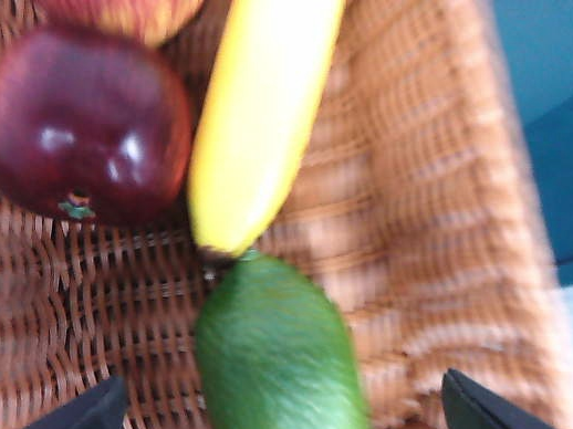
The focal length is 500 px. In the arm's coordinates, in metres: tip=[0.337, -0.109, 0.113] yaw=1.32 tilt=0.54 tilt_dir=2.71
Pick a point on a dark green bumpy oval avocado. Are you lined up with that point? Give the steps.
Dark green bumpy oval avocado: pixel (284, 387)
Spot straight below the gripper: (280, 381)
Gap right in the image ≈ 0.000 m
Gap up in the image ≈ -0.001 m
Image right, in the arm's axes = (cos(yaw), sin(yaw)) = (cos(1.32), sin(1.32)) = (0.248, 0.969)
Image up, in the arm's axes = (-sin(yaw), cos(yaw)) = (-0.969, 0.248)
Move = gap right × image right + gap up × image up = 0.000 × (0.248, 0.969) + (-0.001) × (-0.969, 0.248) = (0.001, 0.000) m
Goal = tip + move = (0.337, -0.109) + (0.001, 0.000) = (0.338, -0.109) m
Length of the move = √(0.001² + 0.000²) = 0.001 m
Lined up (within 0.02 m)? 0.001 < 0.02, so yes
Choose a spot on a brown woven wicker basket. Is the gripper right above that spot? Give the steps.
Brown woven wicker basket: pixel (422, 222)
Spot straight below the gripper: (280, 381)
Gap right in the image ≈ 0.057 m
Gap up in the image ≈ 0.057 m
Image right, in the arm's axes = (cos(yaw), sin(yaw)) = (cos(1.32), sin(1.32)) = (0.248, 0.969)
Image up, in the arm's axes = (-sin(yaw), cos(yaw)) = (-0.969, 0.248)
Move = gap right × image right + gap up × image up = 0.057 × (0.248, 0.969) + 0.057 × (-0.969, 0.248) = (-0.041, 0.069) m
Goal = tip + move = (0.337, -0.109) + (-0.041, 0.069) = (0.296, -0.040) m
Length of the move = √((-0.041)² + 0.069²) = 0.080 m
Lined up (within 0.02 m)? 0.080 ≥ 0.02, so no
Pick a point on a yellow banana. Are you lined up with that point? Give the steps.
Yellow banana: pixel (257, 122)
Spot straight below the gripper: (280, 381)
Gap right in the image ≈ -0.008 m
Gap up in the image ≈ 0.086 m
Image right, in the arm's axes = (cos(yaw), sin(yaw)) = (cos(1.32), sin(1.32)) = (0.248, 0.969)
Image up, in the arm's axes = (-sin(yaw), cos(yaw)) = (-0.969, 0.248)
Move = gap right × image right + gap up × image up = -0.008 × (0.248, 0.969) + 0.086 × (-0.969, 0.248) = (-0.085, 0.014) m
Goal = tip + move = (0.337, -0.109) + (-0.085, 0.014) = (0.252, -0.095) m
Length of the move = √((-0.085)² + 0.014²) = 0.086 m
Lined up (within 0.02 m)? 0.086 ≥ 0.02, so no
